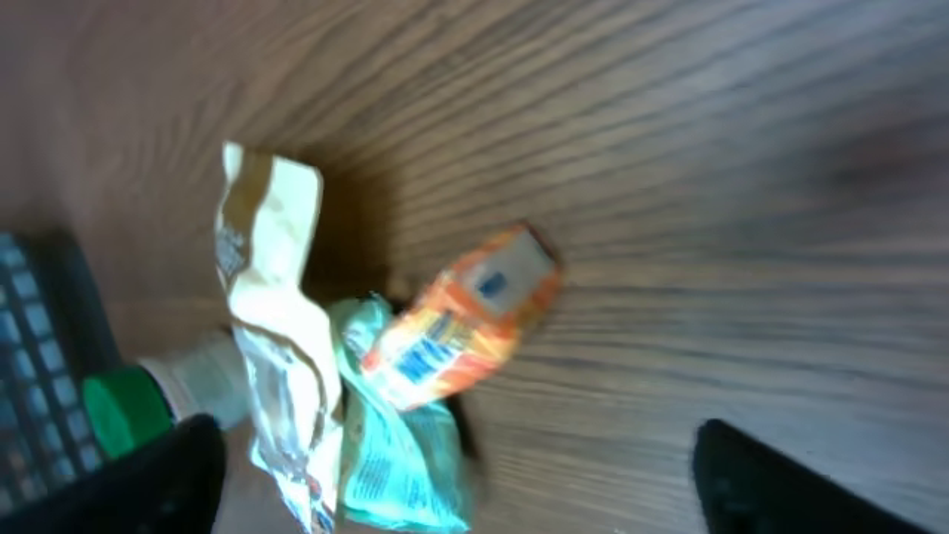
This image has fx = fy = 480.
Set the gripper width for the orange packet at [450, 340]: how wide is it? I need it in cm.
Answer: The orange packet at [450, 340]: about 3.5 centimetres.
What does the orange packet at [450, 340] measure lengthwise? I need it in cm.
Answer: Approximately 8.3 centimetres.
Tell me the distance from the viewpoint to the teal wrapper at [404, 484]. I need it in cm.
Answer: About 21.8 centimetres from the camera.
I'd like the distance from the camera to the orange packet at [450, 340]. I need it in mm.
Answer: The orange packet at [450, 340] sits about 155 millimetres away.
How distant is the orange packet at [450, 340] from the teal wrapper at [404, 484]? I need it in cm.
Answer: I get 10.1 centimetres.
